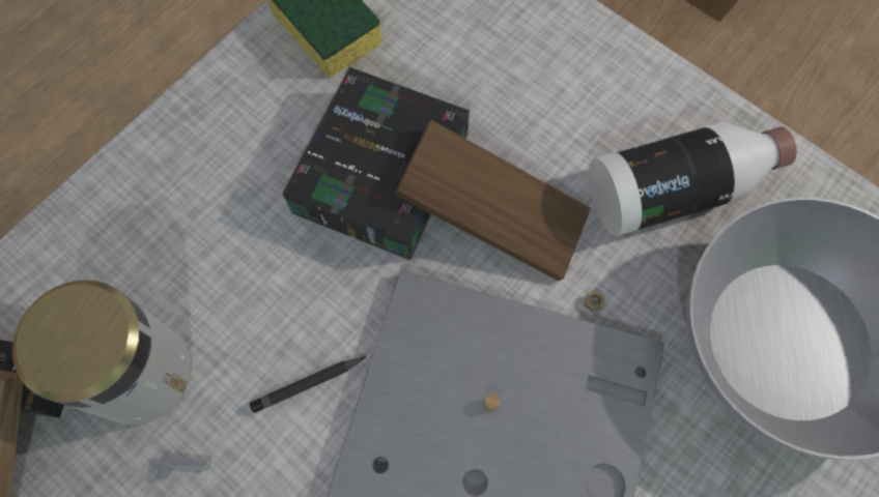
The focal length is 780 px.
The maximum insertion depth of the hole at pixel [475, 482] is 12 mm.
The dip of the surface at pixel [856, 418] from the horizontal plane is 48 degrees.
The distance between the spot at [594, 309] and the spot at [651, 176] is 104 mm.
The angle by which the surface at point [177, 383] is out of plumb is 0 degrees.
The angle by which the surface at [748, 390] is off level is 0 degrees.
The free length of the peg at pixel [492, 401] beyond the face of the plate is 12 mm.
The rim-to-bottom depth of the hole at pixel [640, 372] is 8 mm.
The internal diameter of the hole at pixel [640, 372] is 8 mm.
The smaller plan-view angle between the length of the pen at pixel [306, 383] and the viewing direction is 66 degrees.
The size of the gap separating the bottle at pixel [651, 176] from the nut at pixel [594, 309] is 43 mm.
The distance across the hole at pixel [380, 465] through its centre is 11 mm.
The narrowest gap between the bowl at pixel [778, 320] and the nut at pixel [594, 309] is 61 mm.
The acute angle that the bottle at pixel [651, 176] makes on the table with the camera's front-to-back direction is 74 degrees.
